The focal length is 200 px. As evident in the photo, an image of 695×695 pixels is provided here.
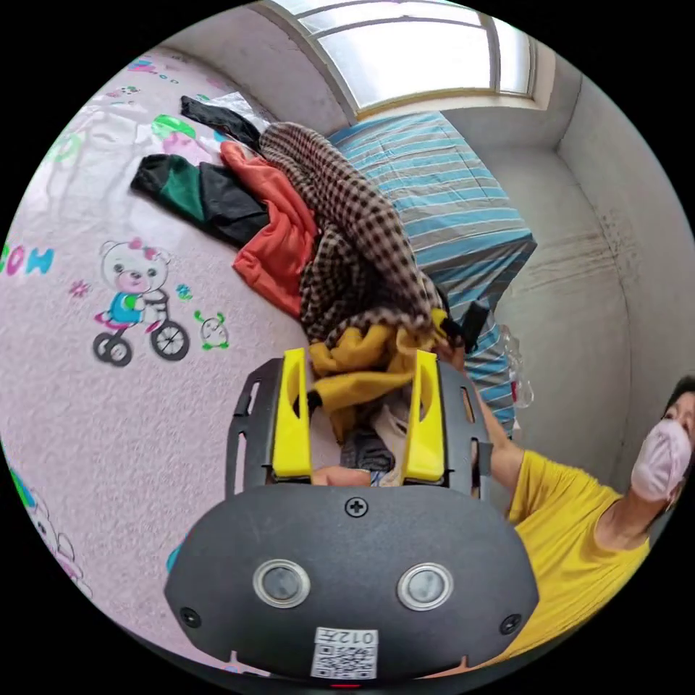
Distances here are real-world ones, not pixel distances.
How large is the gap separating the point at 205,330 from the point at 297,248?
0.267 metres

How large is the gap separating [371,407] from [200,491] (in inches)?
13.42

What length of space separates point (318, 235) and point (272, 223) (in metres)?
0.111

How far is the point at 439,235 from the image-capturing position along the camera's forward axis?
0.778 m

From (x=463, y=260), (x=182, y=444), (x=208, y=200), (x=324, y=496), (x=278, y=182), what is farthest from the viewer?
(x=463, y=260)

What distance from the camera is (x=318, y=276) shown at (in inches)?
15.50

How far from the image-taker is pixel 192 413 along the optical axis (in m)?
0.194

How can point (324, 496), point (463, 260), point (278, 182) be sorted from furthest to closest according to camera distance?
point (463, 260) > point (278, 182) > point (324, 496)

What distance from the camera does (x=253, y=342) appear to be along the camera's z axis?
1.057 ft

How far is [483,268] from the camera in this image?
0.786 metres

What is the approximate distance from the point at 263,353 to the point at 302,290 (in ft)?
0.583

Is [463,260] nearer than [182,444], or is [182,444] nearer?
[182,444]

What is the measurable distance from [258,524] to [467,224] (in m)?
1.113

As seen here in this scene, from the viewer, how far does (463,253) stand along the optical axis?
2.498 feet

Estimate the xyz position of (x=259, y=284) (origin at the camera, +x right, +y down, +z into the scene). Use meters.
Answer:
(-0.173, -0.132, 0.354)

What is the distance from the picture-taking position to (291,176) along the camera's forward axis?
378 millimetres

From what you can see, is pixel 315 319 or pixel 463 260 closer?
pixel 315 319

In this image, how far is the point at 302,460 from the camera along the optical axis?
64 mm

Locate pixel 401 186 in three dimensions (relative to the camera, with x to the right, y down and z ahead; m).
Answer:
(0.262, -0.848, 0.804)

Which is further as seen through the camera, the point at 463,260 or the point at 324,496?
the point at 463,260

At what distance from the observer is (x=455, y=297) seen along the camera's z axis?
2.863ft

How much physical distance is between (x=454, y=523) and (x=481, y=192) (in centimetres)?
129.1

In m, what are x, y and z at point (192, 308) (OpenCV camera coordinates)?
(-0.217, -0.063, 0.226)
